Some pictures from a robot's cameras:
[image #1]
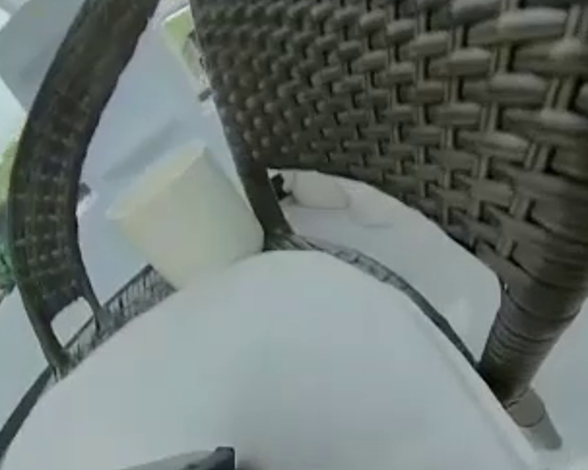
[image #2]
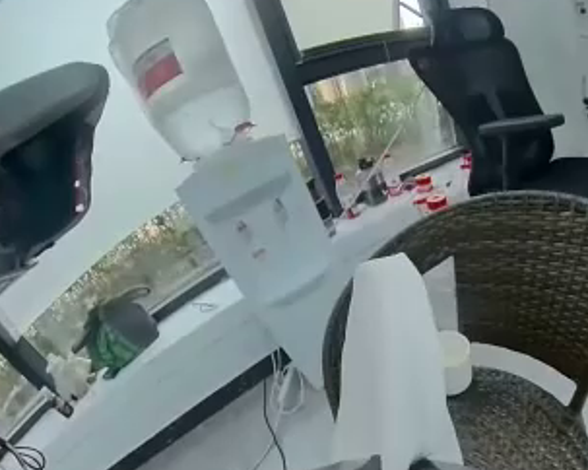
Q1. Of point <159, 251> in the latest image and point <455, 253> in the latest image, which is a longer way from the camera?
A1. Point <159, 251> in the latest image lies farther out.

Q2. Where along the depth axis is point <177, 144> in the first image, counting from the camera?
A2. Roughly 69.9 centimetres.

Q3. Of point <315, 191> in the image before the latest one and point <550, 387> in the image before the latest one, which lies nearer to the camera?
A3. The nearer one is point <550, 387> in the image before the latest one.

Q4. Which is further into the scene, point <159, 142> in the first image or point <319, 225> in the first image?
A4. The more distant is point <319, 225> in the first image.

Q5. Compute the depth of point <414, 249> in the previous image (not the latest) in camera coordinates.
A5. I'd estimate 67.9 centimetres.

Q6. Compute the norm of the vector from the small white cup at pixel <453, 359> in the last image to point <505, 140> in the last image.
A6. That's roughly 59.2 centimetres.

